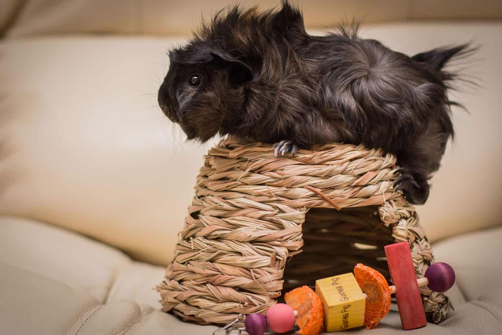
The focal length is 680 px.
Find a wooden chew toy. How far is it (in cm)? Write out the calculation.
Location: (379, 292)
Edge pixels: (323, 306), (454, 273)
Apparent size = √((454 - 323)² + (306 - 273)²) = 135 px
Real size ≈ 9.2 cm
Depth = focal length · real size / apparent size = 680 · 9.2 / 135 = 46.3 cm
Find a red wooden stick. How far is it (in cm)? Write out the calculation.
Location: (405, 285)
Edge pixels: (395, 243), (415, 327)
Apparent size = √((415 - 395)² + (327 - 243)²) = 86 px
Real size ≈ 5.9 cm
Depth = focal length · real size / apparent size = 680 · 5.9 / 86 = 46.7 cm
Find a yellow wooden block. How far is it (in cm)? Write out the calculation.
Location: (341, 302)
Edge pixels: (334, 276), (348, 328)
Apparent size = √((348 - 334)² + (328 - 276)²) = 54 px
Real size ≈ 3.6 cm
Depth = focal length · real size / apparent size = 680 · 3.6 / 54 = 45.3 cm
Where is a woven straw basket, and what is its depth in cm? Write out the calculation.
Location: (287, 225)
Edge pixels: (168, 265), (409, 203)
Apparent size = √((409 - 168)² + (265 - 203)²) = 249 px
Real size ≈ 17.8 cm
Depth = focal length · real size / apparent size = 680 · 17.8 / 249 = 48.6 cm
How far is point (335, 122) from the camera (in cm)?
48.6
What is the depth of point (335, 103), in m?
0.48
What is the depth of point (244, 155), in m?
0.49
